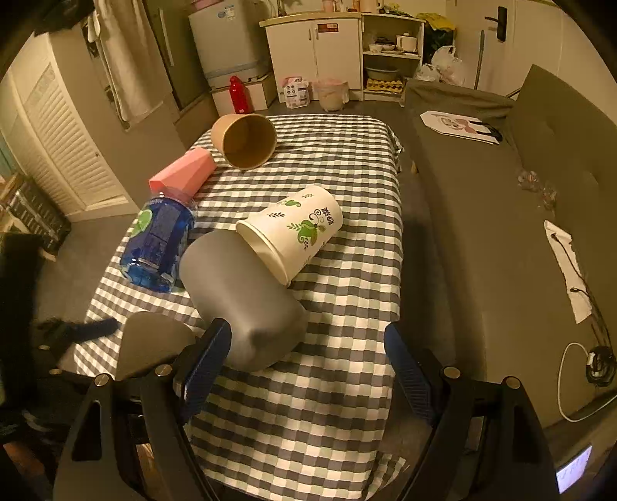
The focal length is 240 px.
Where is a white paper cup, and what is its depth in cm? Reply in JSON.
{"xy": [292, 228], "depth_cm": 18.6}
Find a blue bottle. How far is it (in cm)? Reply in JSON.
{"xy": [159, 235], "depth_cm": 21.0}
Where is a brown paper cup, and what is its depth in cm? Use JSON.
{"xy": [245, 140], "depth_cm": 36.3}
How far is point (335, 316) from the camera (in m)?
0.200
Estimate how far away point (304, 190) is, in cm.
21.5
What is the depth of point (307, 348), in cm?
18.9
